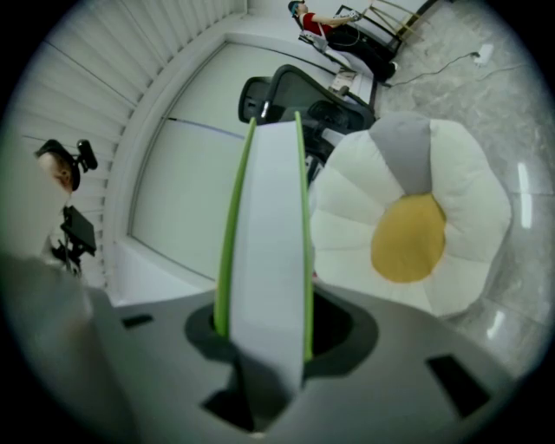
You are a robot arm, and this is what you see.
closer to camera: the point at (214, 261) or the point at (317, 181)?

the point at (317, 181)

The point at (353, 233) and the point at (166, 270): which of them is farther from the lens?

the point at (166, 270)

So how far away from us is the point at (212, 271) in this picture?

1.47 m

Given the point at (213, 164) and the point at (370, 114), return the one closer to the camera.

the point at (370, 114)

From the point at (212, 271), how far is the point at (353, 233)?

1.61 m

